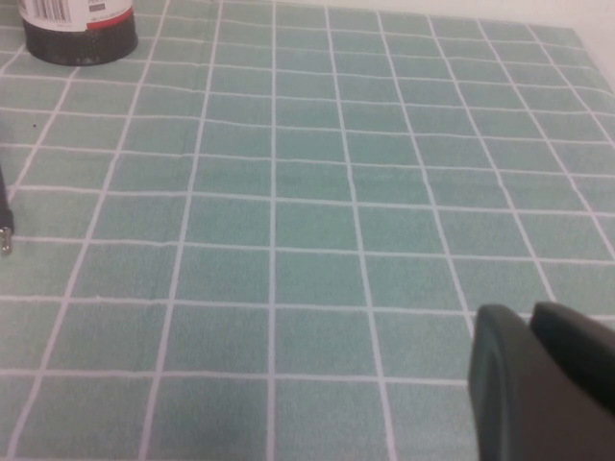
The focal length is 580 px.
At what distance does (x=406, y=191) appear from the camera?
1.196ft

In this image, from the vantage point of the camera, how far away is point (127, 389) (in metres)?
0.247

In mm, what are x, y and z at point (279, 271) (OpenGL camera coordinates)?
(-14, -15, -304)

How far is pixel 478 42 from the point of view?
1.761 feet

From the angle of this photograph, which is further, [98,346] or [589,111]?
[589,111]

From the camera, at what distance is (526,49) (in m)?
0.533

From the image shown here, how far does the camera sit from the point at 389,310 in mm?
291

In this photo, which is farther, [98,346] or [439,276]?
[439,276]

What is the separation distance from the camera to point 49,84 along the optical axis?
0.419 metres

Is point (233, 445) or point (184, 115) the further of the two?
point (184, 115)

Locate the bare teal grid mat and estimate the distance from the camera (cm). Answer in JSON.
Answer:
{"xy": [289, 241], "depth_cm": 32.2}

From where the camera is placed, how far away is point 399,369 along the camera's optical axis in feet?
0.873

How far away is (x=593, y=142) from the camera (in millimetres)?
426

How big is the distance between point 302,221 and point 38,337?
0.148 meters

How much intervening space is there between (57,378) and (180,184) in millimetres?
141

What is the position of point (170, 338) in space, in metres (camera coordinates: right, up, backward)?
(-0.062, -0.044, -0.268)

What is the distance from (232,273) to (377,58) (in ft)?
0.914

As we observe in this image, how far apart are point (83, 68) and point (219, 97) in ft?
0.351
